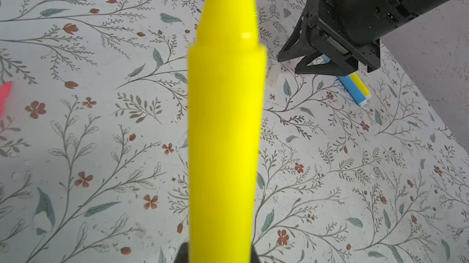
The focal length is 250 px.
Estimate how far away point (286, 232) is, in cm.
28.1
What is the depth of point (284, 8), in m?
0.515
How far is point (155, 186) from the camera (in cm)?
25.0
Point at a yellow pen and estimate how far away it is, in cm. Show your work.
Location: (225, 121)
Edge pixels: (188, 112), (262, 112)
Size in the image = 262 - 188 = 74 px
True size: about 1.5 cm
Depth = focal length * true size / size in the image = 250 * 1.5 / 74 = 5.1 cm
